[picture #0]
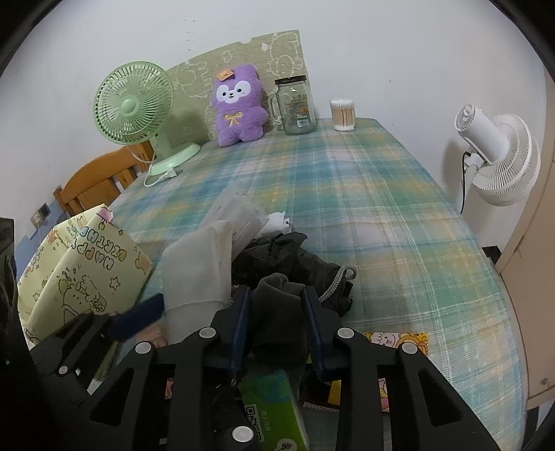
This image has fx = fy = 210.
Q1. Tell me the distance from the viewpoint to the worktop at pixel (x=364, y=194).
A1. 24.1 cm

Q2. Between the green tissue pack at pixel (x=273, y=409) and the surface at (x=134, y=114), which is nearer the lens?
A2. the green tissue pack at pixel (x=273, y=409)

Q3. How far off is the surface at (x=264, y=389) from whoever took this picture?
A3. 9.7 cm

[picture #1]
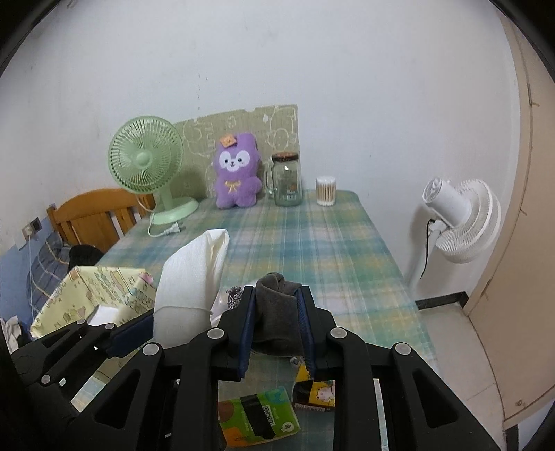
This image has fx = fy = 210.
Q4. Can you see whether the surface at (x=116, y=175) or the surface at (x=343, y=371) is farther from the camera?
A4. the surface at (x=116, y=175)

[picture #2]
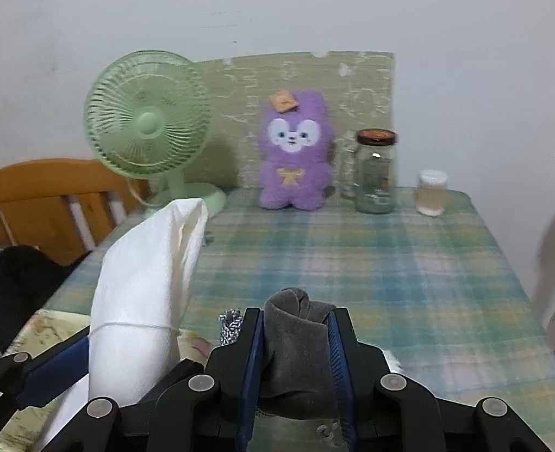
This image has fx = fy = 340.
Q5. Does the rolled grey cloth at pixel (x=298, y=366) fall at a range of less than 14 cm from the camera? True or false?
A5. true

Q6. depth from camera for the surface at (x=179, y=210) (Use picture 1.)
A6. 60.6 cm

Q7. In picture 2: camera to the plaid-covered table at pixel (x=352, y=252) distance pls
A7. 49.4 cm

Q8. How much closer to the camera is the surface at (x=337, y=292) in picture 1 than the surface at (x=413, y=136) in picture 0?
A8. 18.6 cm

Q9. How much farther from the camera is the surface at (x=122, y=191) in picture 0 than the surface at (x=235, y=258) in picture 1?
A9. 35.0 cm

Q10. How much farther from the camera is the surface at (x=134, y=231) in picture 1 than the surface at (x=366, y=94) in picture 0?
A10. 12.3 cm

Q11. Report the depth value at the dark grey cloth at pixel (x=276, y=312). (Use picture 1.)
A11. 11.5 cm

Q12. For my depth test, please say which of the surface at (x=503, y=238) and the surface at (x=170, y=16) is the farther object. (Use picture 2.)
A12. the surface at (x=503, y=238)

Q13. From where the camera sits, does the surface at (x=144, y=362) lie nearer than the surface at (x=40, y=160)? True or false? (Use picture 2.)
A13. true

